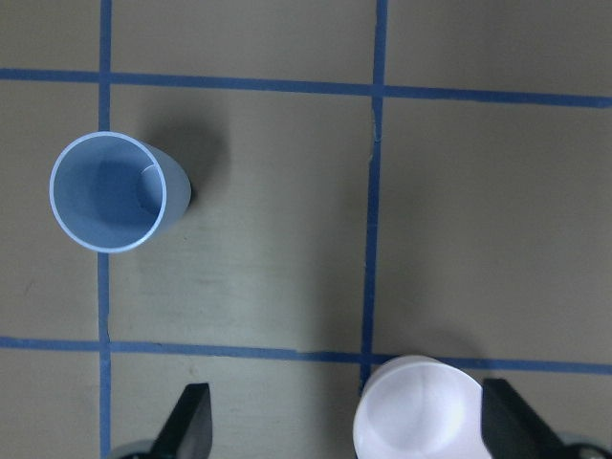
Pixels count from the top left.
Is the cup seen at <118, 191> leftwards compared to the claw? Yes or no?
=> Yes.
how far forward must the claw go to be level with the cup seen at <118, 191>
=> 222 mm.
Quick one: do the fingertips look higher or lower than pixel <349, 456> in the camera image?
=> Higher.
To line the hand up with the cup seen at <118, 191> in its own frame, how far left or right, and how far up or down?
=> Left by 175 mm, up by 66 mm.
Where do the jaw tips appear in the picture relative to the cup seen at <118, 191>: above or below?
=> Below.
